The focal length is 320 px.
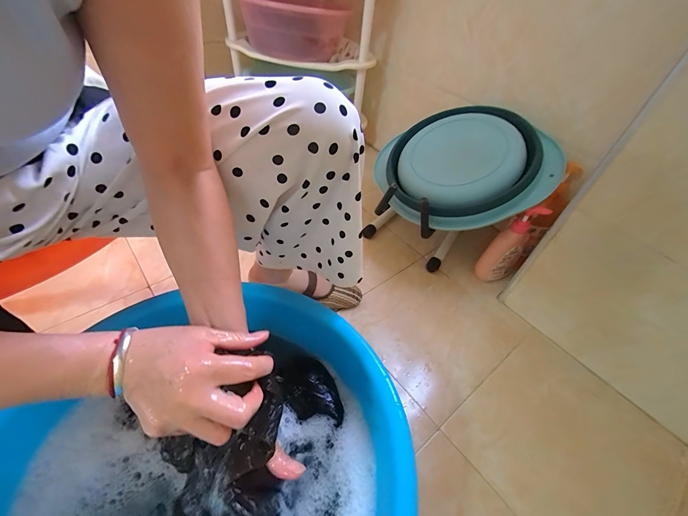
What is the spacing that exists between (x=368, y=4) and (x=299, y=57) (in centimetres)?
22.4

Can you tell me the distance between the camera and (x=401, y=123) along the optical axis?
1.083 metres

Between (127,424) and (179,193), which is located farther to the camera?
(127,424)

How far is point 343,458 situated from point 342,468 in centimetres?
1.1

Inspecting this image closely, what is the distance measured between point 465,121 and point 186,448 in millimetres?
843

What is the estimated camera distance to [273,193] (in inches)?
14.30

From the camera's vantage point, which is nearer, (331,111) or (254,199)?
(331,111)

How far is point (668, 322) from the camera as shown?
0.533 metres

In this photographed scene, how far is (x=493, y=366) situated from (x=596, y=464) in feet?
0.688

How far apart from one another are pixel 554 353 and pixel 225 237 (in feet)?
2.336

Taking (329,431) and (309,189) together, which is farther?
(329,431)

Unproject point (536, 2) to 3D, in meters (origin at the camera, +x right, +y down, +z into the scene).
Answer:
(0.369, -0.490, 0.604)

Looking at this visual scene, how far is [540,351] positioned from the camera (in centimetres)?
67.7

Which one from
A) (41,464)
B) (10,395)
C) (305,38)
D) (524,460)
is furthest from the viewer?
(305,38)

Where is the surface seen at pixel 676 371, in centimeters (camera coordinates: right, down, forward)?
(57.9, 19.8, 54.8)

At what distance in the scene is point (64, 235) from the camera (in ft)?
1.272

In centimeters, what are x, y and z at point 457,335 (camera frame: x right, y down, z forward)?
(25.1, 17.1, 69.6)

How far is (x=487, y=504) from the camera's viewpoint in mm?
487

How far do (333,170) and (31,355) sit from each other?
306 millimetres

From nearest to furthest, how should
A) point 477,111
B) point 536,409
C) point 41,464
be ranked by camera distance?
1. point 41,464
2. point 536,409
3. point 477,111

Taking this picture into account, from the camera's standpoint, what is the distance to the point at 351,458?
0.424 meters

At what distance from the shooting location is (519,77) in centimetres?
72.4

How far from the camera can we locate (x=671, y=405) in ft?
1.842
